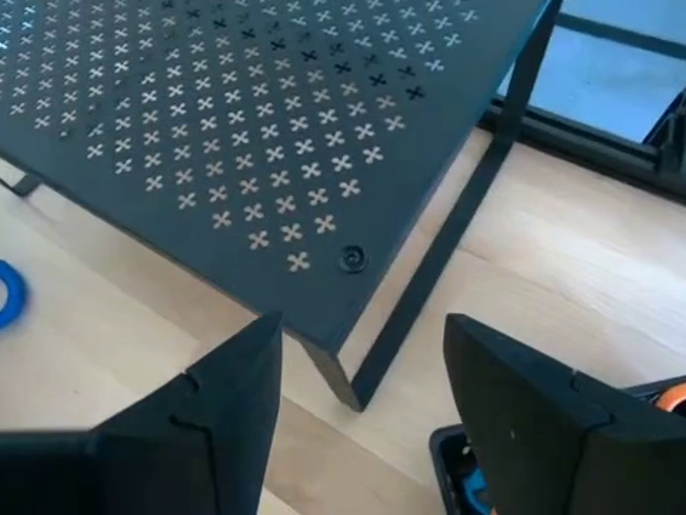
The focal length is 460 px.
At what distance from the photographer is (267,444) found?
0.299 feet

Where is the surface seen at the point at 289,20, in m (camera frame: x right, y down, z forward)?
(-0.023, -0.102, 0.197)

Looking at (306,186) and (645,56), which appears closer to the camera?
(306,186)

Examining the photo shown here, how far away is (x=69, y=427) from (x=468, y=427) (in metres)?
0.28

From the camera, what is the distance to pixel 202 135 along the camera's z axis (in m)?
0.17

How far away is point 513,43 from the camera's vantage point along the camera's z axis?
18.2 centimetres

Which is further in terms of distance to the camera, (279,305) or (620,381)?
(620,381)

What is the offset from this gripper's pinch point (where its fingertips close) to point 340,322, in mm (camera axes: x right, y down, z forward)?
(-7, 1, 30)

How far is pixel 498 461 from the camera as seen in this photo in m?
0.08

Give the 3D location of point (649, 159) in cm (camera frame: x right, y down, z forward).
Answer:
(20.6, -6.6, 31.8)

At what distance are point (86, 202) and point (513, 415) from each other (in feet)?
0.51

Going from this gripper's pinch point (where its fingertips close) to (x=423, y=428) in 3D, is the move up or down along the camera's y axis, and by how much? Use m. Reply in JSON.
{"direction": "down", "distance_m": 0.080}

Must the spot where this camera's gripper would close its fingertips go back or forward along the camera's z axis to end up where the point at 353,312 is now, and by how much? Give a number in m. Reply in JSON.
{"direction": "forward", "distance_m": 0.032}

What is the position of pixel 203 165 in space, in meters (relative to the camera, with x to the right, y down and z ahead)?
(-0.051, -0.034, 0.167)

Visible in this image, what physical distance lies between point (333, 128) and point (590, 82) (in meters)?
1.53

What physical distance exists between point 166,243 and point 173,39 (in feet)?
0.33

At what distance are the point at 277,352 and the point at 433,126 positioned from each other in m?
0.11

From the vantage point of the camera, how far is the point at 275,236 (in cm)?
15.2

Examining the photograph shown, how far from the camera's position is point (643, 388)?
0.22 metres

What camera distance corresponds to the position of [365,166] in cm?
16.2

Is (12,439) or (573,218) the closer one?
(12,439)

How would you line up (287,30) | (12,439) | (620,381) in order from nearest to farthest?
1. (12,439)
2. (287,30)
3. (620,381)

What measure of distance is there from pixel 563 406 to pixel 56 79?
22.3cm

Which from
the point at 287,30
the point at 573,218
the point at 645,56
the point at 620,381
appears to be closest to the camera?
the point at 287,30

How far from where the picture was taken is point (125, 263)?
0.33m

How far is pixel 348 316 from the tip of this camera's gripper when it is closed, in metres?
0.03

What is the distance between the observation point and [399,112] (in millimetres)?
171
